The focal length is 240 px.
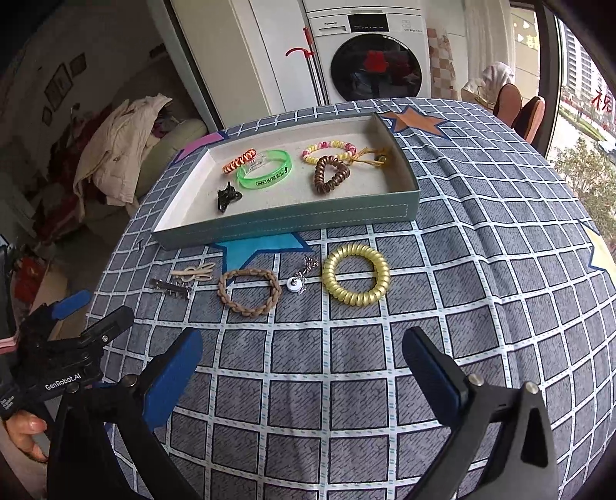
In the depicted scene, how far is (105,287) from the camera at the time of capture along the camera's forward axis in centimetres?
26.8

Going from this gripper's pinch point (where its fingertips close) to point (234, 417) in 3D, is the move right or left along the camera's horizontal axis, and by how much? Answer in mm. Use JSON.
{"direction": "left", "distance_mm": 49}

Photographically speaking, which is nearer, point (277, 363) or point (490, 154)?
point (277, 363)

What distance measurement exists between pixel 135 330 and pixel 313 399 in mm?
201

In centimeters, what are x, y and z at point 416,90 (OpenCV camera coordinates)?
(63.0, -94.6, 92.4)

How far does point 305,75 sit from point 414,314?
1370 millimetres

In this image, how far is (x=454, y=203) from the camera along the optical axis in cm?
19.9

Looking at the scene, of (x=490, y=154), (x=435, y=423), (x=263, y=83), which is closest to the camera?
(x=435, y=423)

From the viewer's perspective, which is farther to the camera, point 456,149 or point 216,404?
point 456,149

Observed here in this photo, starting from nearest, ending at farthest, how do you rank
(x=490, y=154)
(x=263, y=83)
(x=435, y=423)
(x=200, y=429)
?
(x=435, y=423) < (x=200, y=429) < (x=490, y=154) < (x=263, y=83)

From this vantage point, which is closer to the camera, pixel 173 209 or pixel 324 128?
pixel 173 209

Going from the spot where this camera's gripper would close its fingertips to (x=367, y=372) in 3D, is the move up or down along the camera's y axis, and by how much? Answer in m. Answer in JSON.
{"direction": "down", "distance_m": 0.036}

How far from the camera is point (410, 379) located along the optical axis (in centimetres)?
12.9

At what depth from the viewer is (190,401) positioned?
15.1 centimetres

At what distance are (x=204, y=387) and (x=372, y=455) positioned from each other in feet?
0.43

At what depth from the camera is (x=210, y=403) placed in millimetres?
148

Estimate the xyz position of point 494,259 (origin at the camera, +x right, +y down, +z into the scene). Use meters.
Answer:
(0.168, -0.003, 0.156)

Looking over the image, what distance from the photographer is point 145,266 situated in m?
0.26

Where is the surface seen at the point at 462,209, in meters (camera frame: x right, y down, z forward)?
(0.163, -0.054, 0.195)

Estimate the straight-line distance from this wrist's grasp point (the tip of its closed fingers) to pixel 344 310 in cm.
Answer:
5.1

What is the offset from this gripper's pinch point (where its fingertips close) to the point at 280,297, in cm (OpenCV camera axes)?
(-1.8, -0.8, 6.0)

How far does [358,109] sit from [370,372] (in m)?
0.47

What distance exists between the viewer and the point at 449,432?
0.10 m

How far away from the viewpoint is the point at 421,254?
18.1 cm

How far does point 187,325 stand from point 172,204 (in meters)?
0.17

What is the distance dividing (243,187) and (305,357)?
0.23 m

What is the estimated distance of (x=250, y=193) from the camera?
11.07 inches
